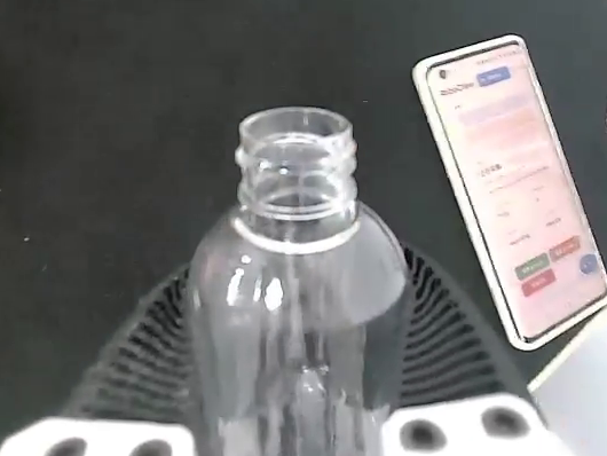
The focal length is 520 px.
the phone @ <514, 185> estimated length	165 mm
